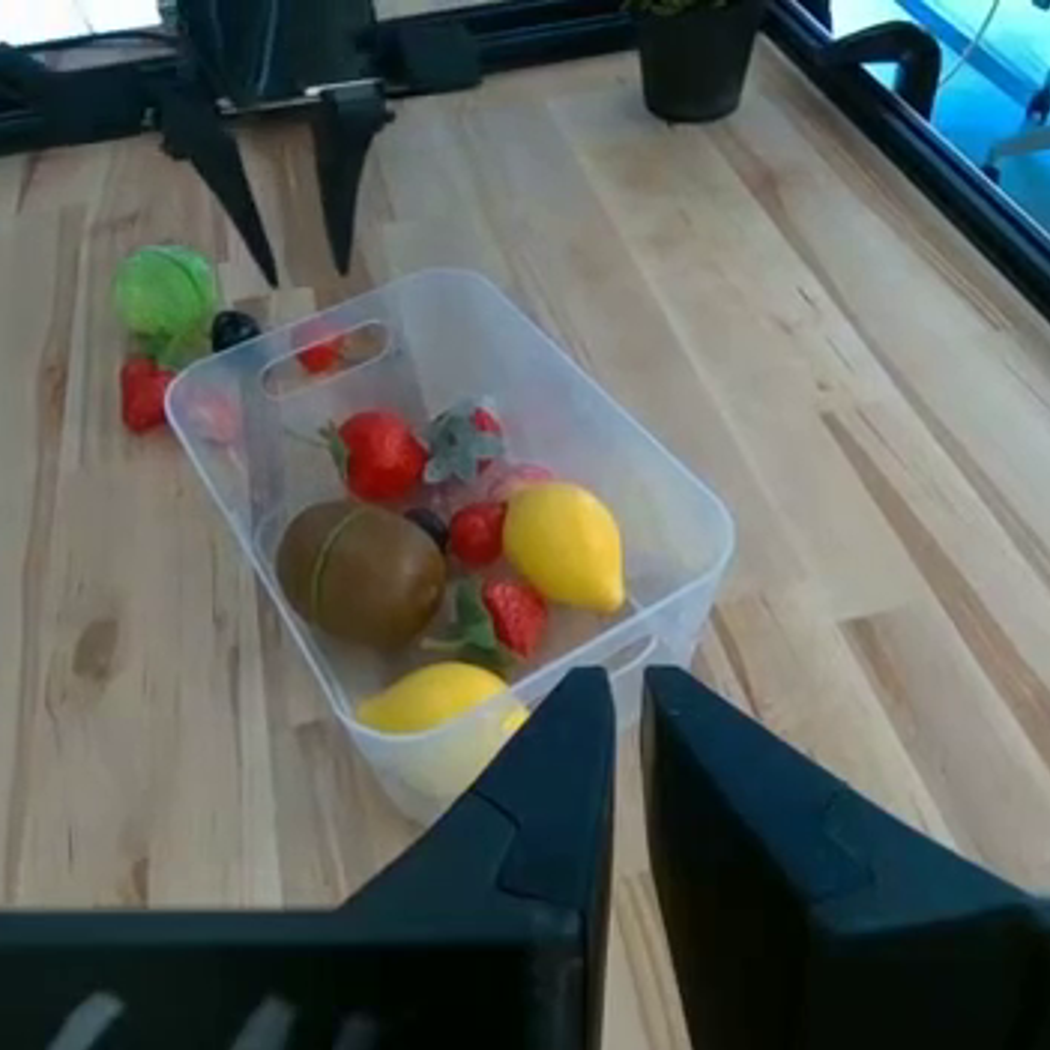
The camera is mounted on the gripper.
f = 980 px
| width of the yellow lemon at column 560, row 525 in scene | 41 mm |
| the yellow lemon at column 560, row 525 depth estimate | 331 mm |
| the brown oval toy camera depth | 355 mm |
| the brown oval toy at column 360, row 563 distance from the yellow lemon at column 560, row 525 | 77 mm |
